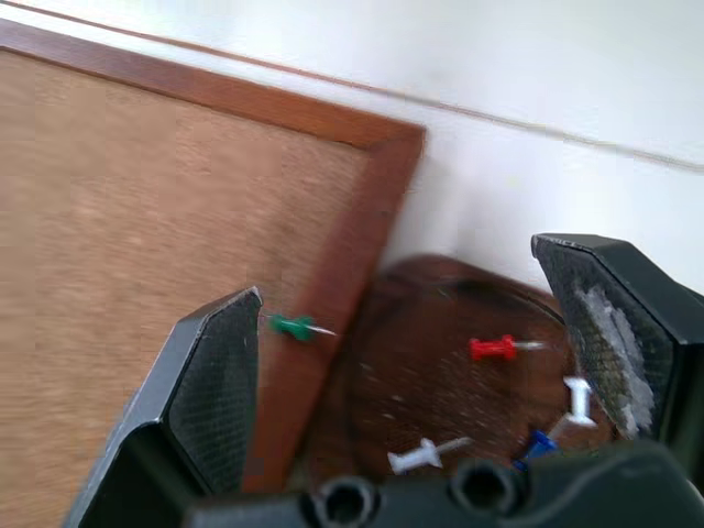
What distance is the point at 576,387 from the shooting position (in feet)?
0.436

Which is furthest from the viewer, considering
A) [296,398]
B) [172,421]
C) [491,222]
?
[491,222]

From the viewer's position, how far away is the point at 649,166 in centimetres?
17.2

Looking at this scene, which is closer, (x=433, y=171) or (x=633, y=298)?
(x=633, y=298)

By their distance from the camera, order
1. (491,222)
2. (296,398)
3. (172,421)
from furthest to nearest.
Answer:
1. (491,222)
2. (296,398)
3. (172,421)

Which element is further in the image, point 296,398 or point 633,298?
point 296,398

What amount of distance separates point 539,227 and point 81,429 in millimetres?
165

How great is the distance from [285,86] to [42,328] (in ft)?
0.428

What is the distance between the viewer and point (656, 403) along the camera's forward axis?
2.42 inches

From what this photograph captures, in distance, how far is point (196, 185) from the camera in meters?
0.163

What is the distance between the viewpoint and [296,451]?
0.408ft

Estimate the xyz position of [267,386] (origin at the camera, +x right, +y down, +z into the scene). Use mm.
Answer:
(-24, 37, 129)

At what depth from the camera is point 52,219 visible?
6.20 inches

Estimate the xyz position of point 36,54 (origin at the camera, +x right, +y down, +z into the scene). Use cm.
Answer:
(-14.1, -9.5, 19.5)

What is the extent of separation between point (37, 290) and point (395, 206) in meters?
0.127

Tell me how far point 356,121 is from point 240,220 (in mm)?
62

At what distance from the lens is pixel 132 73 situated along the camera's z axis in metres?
0.189

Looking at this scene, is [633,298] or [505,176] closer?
[633,298]

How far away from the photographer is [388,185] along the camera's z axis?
162mm

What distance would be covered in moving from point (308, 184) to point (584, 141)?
0.377ft

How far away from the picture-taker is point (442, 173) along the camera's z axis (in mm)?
169

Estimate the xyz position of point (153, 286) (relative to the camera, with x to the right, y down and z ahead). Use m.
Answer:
(-0.065, 0.008, 0.146)

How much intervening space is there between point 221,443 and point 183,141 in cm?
13.4
